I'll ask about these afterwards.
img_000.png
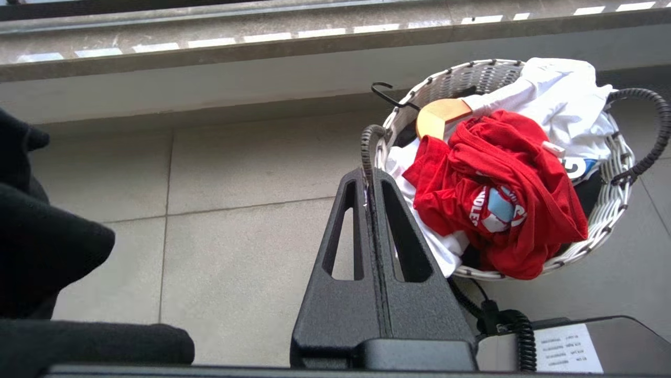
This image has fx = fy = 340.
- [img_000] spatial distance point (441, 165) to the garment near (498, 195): 10cm
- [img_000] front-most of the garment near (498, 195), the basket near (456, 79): The garment
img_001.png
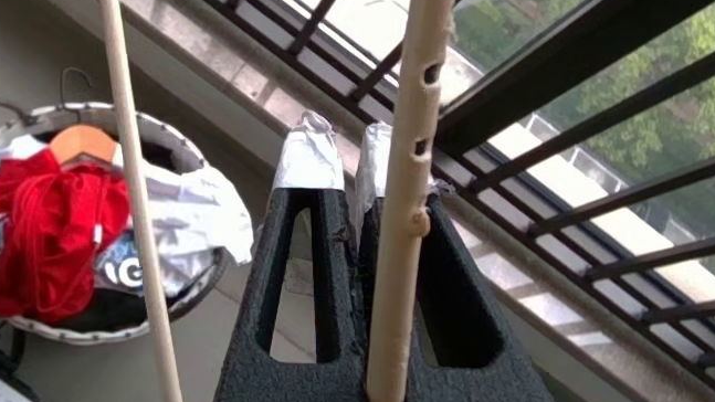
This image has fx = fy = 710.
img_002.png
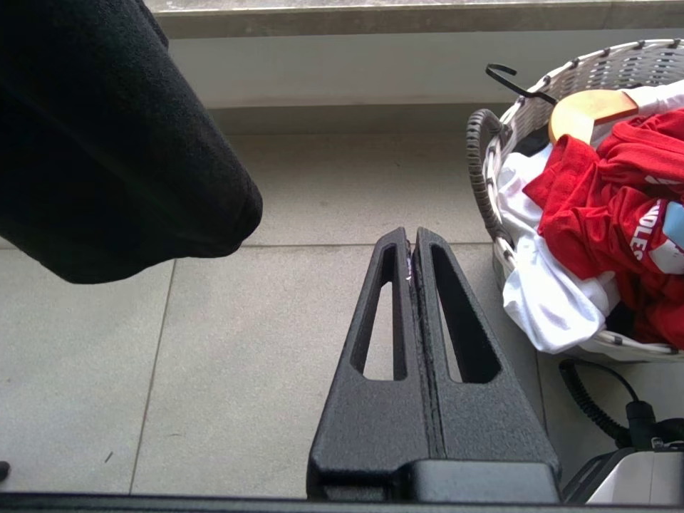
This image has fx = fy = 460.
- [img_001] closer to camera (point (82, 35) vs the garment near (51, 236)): The garment near (51, 236)
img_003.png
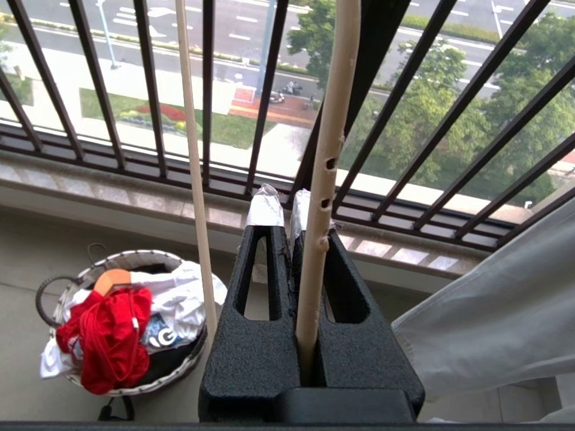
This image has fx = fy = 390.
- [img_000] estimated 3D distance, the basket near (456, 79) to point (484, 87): 7cm
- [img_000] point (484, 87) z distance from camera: 60cm
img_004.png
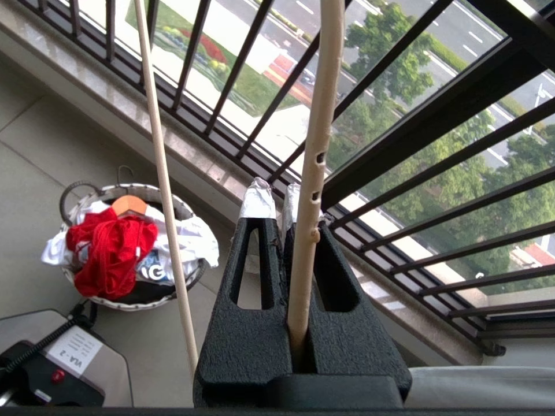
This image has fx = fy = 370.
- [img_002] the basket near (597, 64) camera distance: 50cm
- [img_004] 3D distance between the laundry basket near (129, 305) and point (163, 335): 35cm
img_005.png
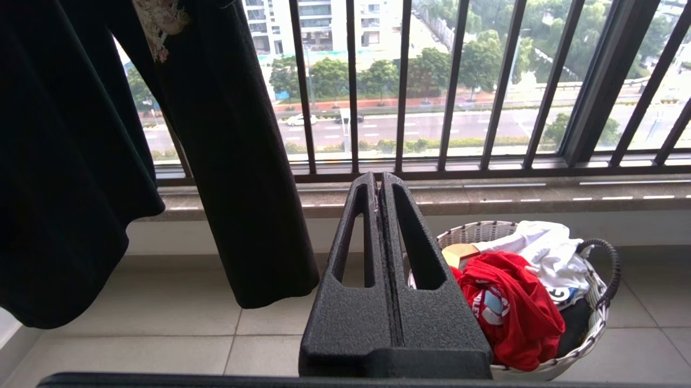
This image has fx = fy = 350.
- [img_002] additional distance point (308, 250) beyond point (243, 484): 13cm
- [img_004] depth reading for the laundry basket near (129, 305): 92cm
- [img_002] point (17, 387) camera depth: 76cm
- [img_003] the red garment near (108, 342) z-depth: 79cm
